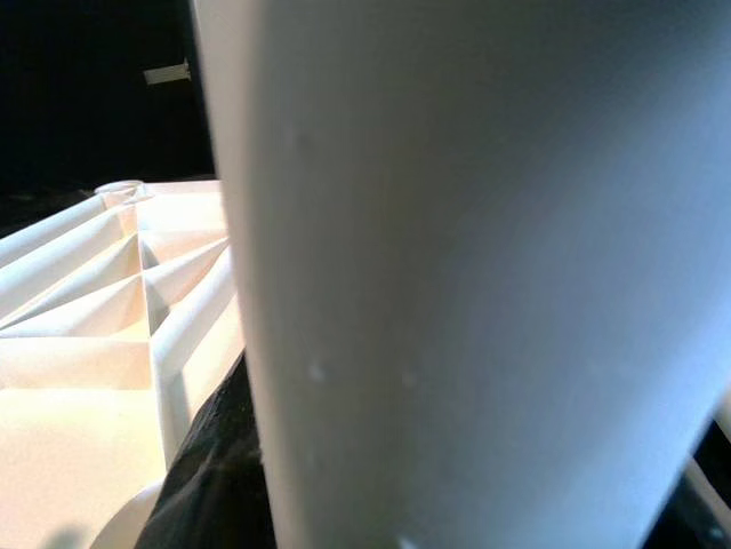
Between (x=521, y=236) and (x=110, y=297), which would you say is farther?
(x=110, y=297)

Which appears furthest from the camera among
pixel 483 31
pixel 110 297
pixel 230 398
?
pixel 110 297

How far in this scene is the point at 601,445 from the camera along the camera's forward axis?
0.198 feet

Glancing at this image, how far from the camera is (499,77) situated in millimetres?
46

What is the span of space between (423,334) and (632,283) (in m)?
0.025

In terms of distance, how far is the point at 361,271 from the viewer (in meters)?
0.053

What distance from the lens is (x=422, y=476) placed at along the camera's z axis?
0.061 meters

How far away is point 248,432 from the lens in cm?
6.6

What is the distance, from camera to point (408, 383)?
56 mm

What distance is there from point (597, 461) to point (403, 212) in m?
0.043

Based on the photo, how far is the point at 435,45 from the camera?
0.151 ft

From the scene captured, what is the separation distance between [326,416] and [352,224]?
0.026 m

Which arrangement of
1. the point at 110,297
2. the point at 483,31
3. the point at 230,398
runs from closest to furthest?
the point at 483,31 < the point at 230,398 < the point at 110,297

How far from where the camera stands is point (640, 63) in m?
0.048

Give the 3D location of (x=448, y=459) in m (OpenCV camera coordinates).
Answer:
(0.010, 0.025, 0.060)

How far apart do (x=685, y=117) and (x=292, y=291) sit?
0.048m

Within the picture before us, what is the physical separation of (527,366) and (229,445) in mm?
42

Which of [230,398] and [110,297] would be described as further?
[110,297]

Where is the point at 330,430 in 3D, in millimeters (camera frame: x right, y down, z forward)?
(-5, 22, 61)

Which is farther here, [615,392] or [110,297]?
[110,297]

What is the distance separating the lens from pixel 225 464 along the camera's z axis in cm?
6.2

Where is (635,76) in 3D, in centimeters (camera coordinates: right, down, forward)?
(2.8, -2.0, 4.8)
